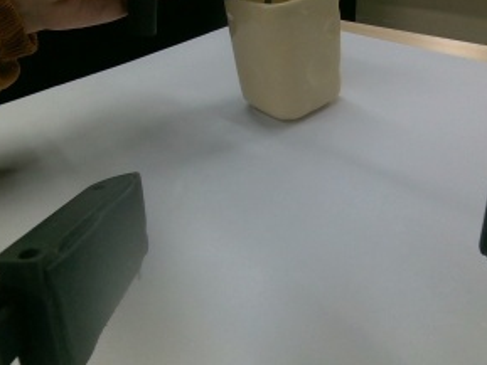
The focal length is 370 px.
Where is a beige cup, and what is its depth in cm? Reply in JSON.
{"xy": [285, 32], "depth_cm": 29.4}
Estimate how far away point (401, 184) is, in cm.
26.2
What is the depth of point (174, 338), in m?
0.190
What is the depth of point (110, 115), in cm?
41.4
